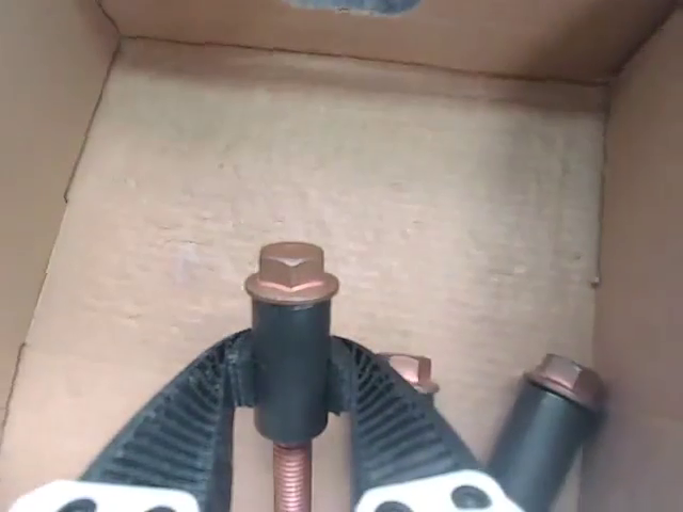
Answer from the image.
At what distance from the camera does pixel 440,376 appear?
15 cm
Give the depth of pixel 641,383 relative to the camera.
12 cm
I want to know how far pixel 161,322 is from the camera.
16 cm
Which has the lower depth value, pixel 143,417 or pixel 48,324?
pixel 143,417
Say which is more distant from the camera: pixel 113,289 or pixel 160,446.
pixel 113,289
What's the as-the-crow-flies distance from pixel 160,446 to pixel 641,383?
11 cm
